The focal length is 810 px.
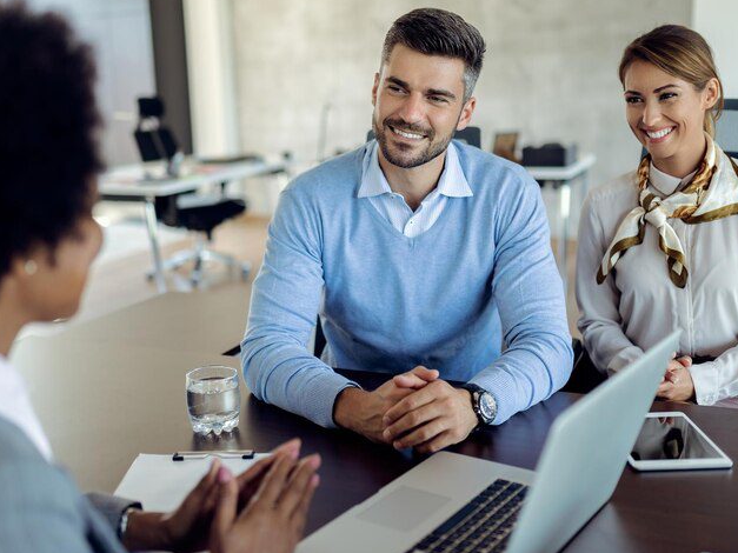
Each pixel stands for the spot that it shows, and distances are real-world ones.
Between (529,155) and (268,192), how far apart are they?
356cm

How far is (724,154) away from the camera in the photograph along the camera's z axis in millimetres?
1873

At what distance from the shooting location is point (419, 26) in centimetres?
166

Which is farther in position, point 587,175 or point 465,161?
point 587,175

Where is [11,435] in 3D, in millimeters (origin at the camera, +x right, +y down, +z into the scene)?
(-250, 111, 565)

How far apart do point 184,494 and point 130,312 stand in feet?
3.61

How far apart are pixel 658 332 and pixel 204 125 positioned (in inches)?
258

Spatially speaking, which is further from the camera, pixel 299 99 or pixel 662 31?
pixel 299 99

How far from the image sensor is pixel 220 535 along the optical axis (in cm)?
80

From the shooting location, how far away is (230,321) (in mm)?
2036

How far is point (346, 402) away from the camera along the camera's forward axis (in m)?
1.26

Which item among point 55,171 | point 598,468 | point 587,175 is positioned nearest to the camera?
point 55,171

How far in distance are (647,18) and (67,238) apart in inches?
246

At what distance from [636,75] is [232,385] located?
120 cm

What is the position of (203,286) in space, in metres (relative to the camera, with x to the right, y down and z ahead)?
(-1.12, 0.07, 5.42)

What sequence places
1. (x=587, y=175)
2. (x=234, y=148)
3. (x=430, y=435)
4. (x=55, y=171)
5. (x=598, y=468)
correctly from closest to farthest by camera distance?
(x=55, y=171)
(x=598, y=468)
(x=430, y=435)
(x=587, y=175)
(x=234, y=148)

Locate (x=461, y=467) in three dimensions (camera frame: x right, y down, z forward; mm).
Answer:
(127, 262, 1110)

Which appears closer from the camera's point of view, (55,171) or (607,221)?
(55,171)

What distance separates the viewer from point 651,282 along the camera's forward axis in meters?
1.85

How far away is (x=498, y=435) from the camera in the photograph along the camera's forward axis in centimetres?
123

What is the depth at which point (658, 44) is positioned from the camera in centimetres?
183

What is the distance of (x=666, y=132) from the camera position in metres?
1.85

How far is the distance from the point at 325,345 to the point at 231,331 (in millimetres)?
233
